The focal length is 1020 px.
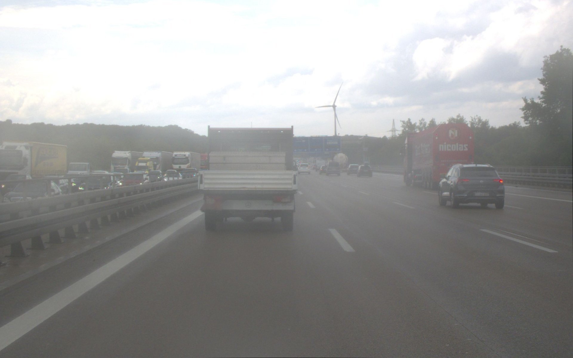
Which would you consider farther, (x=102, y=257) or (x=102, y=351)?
(x=102, y=257)

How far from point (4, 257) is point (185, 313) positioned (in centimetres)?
462

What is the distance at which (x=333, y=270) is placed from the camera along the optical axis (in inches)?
581

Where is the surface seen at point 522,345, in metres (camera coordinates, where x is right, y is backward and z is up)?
(2.01, -8.65, -1.43)

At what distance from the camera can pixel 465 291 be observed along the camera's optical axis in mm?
12372

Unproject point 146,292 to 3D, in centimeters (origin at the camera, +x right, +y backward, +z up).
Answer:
(-167, -1231, -140)

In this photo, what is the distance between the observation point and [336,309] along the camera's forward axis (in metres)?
10.9

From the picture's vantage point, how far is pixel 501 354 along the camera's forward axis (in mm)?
8263

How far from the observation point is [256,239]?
20.4m

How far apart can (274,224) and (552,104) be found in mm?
63025

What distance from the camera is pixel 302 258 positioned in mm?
16482

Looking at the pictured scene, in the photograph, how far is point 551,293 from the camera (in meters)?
12.4

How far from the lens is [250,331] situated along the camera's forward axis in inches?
365

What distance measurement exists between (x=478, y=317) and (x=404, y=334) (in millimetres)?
1300

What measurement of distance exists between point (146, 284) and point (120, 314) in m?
2.68

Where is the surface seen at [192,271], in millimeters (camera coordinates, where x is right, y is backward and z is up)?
(-1308, -14525, -1351)

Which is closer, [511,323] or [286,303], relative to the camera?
[511,323]

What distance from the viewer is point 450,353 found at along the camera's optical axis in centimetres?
834

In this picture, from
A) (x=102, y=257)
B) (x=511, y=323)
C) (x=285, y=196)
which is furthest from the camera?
(x=285, y=196)

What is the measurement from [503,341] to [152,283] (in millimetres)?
5430

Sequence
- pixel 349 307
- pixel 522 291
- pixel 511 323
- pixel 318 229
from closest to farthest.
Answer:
pixel 511 323
pixel 349 307
pixel 522 291
pixel 318 229

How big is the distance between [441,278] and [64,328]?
5.85 meters
